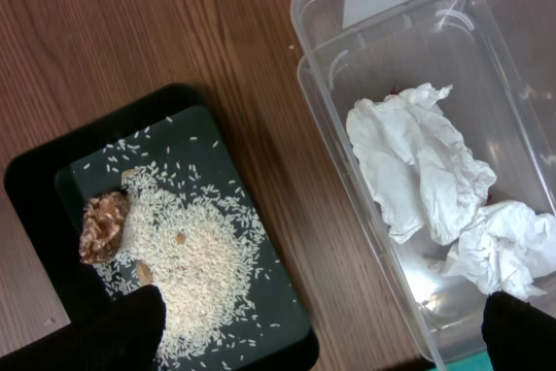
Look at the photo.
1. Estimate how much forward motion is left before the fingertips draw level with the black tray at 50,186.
20.9 cm
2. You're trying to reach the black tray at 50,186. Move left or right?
left
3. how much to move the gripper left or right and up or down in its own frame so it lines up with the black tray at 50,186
left by 25.9 cm, then down by 6.4 cm
